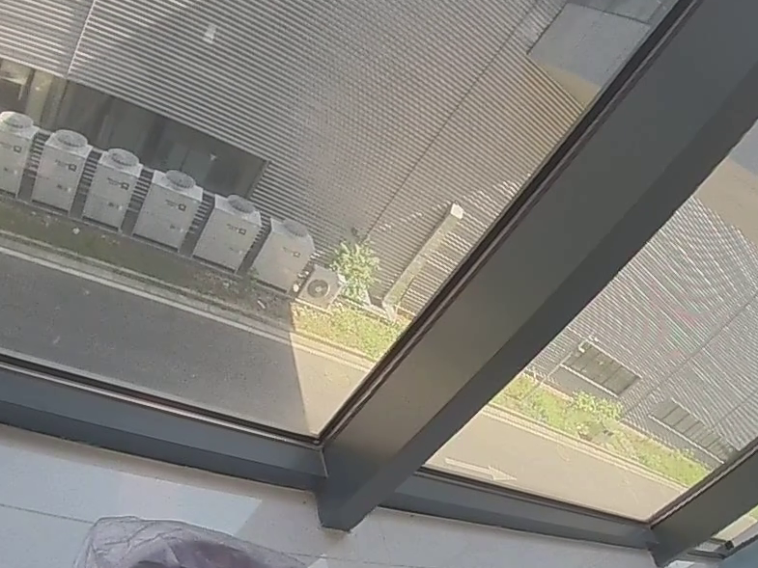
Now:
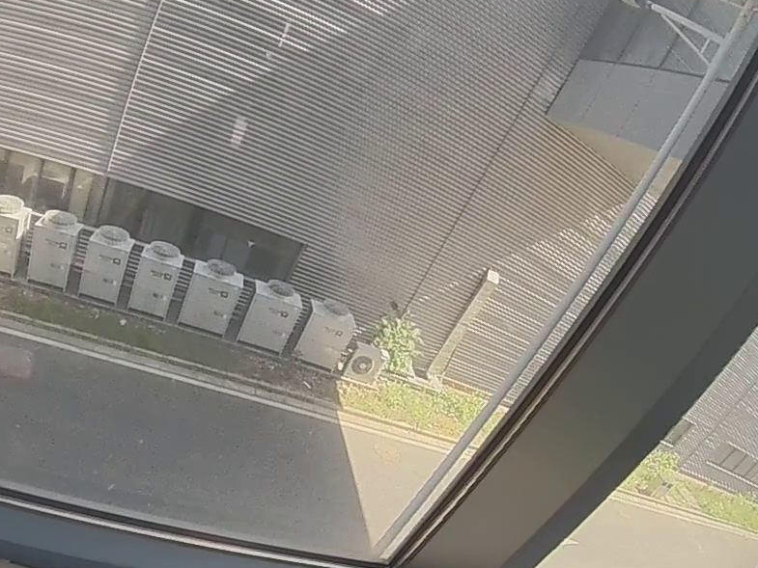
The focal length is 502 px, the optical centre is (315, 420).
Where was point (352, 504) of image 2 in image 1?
[286, 374]
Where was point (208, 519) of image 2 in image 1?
[147, 380]
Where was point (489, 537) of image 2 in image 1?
[410, 407]
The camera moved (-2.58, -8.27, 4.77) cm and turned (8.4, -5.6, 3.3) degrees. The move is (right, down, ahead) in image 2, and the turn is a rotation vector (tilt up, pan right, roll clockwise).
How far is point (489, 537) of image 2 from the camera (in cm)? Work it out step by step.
Match in image 1: (410, 407)
Lens distortion: too large to triangulate
Depth by eye ≈ 64.6 cm
